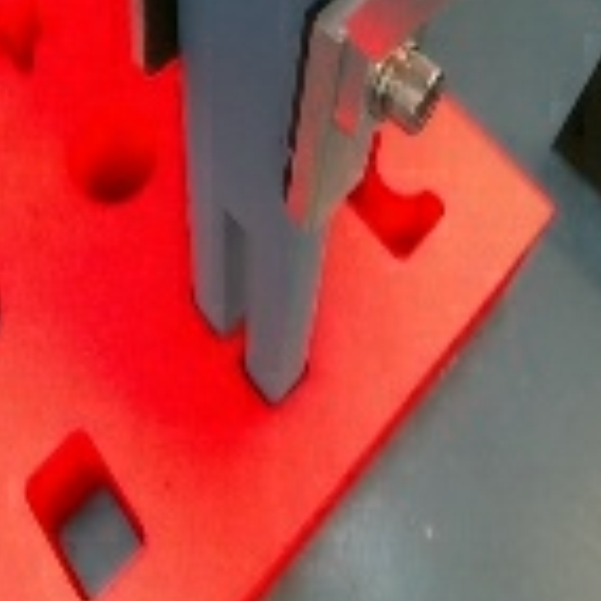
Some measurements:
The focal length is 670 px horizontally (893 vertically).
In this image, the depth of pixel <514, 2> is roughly 364 millimeters.
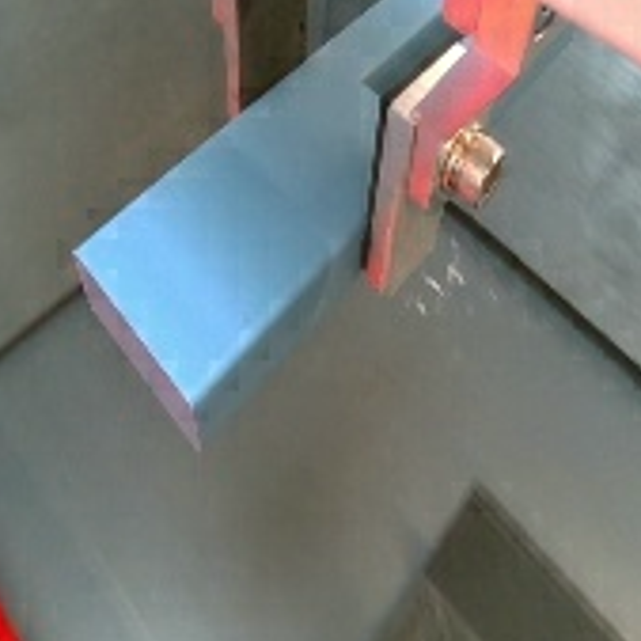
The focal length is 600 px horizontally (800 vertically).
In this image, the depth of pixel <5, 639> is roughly 223 millimeters.
